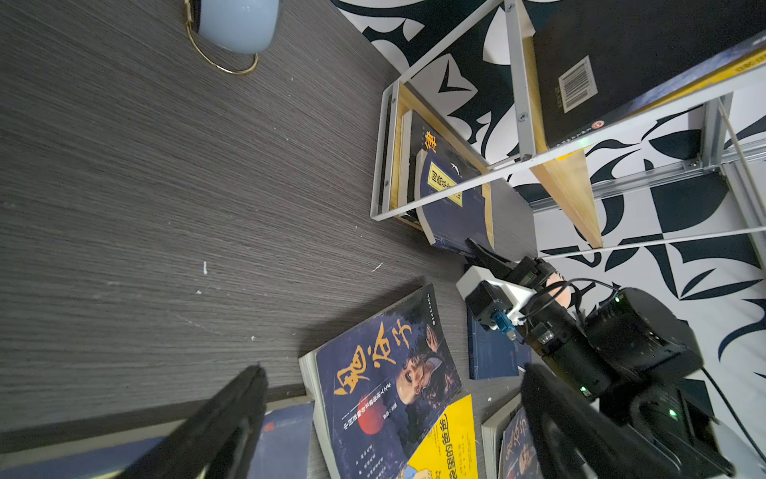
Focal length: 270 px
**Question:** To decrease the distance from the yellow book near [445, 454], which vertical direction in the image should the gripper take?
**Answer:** Down

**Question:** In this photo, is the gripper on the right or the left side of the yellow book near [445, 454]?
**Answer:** Left

